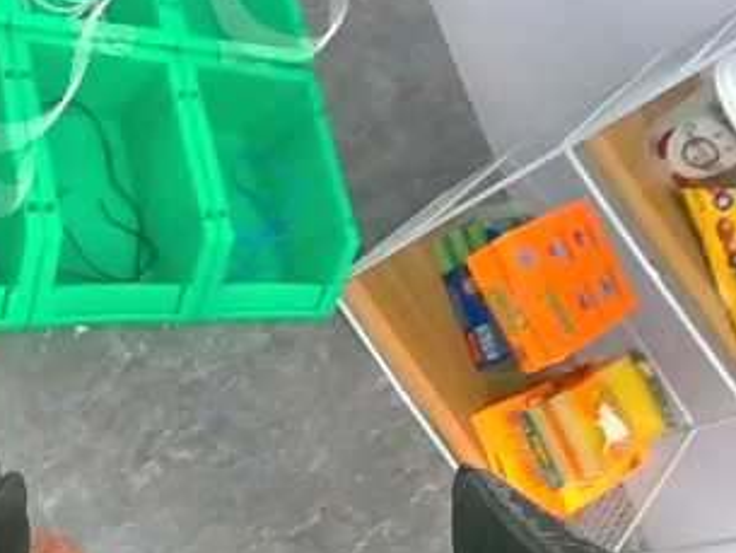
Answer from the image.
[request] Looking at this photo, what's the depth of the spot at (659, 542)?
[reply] 95.6 centimetres
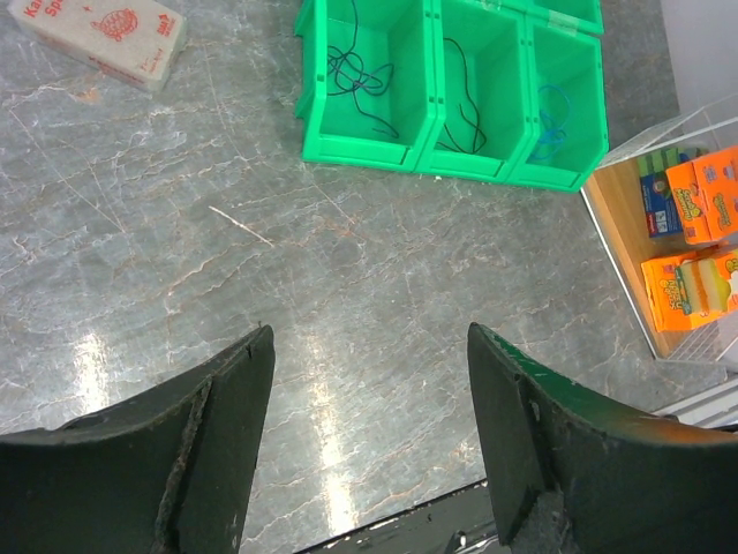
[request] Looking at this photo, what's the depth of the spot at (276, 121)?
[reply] 45.3 centimetres
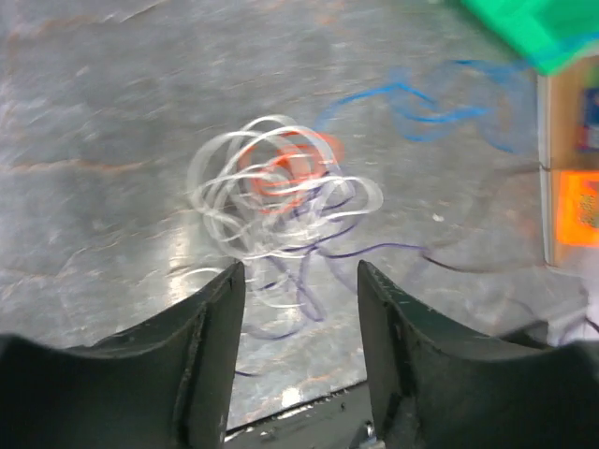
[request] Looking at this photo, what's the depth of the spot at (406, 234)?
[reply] 35.0 centimetres
